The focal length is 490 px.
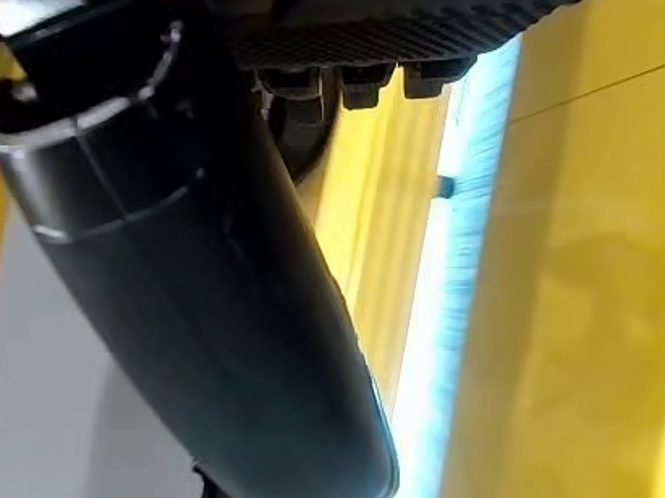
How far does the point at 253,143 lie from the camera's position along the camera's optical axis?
0.060 meters

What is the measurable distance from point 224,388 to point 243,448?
0.011 meters

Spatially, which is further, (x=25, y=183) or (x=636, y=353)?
(x=636, y=353)

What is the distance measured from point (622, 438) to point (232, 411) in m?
0.572

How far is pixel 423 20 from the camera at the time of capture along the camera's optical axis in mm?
66

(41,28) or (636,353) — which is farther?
(636,353)

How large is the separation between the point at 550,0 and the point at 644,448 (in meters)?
0.555

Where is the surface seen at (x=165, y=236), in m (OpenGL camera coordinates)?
(-0.020, 0.002, -0.057)

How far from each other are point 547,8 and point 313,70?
0.050 meters

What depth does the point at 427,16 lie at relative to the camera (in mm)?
65

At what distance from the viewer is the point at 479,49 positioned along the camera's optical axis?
76 mm

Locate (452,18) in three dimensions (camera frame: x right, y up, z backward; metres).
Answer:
(0.016, 0.031, -0.066)

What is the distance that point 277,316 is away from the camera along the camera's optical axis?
0.212 ft

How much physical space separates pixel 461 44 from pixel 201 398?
6.5 cm

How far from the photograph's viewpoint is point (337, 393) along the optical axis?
0.071 metres

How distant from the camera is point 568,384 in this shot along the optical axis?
0.606 m

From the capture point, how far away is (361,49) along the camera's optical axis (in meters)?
0.075

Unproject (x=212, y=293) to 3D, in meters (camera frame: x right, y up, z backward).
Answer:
(-0.015, -0.005, -0.061)

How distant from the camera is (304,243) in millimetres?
68

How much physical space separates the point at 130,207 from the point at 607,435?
61.0 centimetres
